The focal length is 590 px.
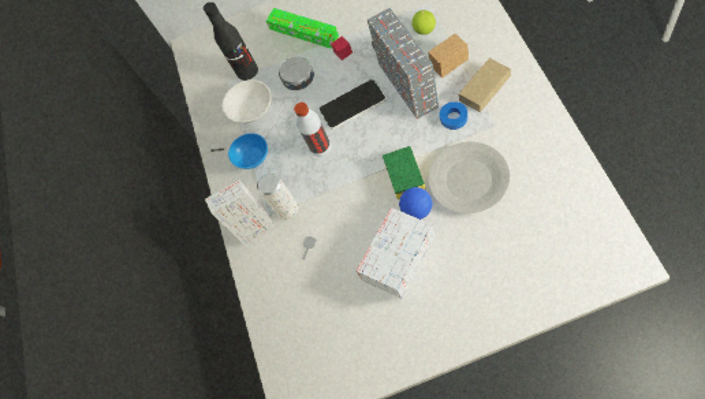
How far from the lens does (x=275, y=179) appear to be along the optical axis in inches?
50.34

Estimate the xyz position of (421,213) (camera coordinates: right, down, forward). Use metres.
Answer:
(0.149, 0.030, 1.266)

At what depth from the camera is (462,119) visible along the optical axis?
1.380m

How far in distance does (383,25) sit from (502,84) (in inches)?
12.38

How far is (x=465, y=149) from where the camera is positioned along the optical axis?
1.354m

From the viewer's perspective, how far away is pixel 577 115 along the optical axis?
7.755ft

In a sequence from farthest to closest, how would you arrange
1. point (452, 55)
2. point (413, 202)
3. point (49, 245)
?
1. point (452, 55)
2. point (413, 202)
3. point (49, 245)

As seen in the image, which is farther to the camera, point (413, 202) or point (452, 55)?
point (452, 55)

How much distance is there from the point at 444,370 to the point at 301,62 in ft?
2.775

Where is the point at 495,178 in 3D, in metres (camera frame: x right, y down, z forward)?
(0.321, -0.048, 1.312)

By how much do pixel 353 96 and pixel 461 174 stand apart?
34.9 cm

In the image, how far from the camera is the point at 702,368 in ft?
6.080

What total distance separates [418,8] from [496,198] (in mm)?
600

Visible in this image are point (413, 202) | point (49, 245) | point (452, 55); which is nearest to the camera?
point (49, 245)

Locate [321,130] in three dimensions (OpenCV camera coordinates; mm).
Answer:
(-68, -157, 1370)

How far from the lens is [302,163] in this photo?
1.444 m

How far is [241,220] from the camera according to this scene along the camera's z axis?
1.296 metres

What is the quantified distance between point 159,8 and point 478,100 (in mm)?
873

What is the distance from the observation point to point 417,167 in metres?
1.333

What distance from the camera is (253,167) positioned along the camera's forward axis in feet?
4.701

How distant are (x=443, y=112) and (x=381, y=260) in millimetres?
406
